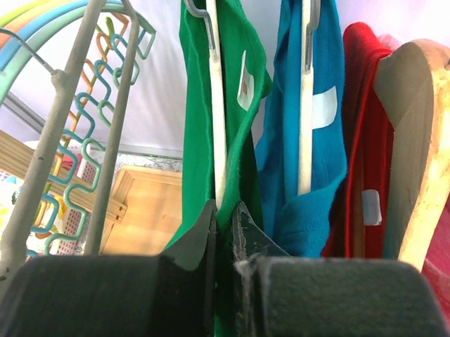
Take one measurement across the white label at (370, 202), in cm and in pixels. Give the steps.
Actual size ~ 2.7 cm
Edges: (370, 189), (372, 224)
Apparent size = sqrt((372 - 370)**2 + (224 - 189)**2) = 35 px
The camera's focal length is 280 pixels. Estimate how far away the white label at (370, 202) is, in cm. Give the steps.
Depth = focal length * actual size / apparent size = 280 * 2.7 / 35 = 21.6 cm
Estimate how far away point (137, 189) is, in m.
0.71
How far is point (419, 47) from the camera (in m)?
0.13
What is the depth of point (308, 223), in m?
0.14
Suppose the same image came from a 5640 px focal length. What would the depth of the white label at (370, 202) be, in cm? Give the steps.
Depth = focal length * actual size / apparent size = 5640 * 2.7 / 35 = 435.1 cm
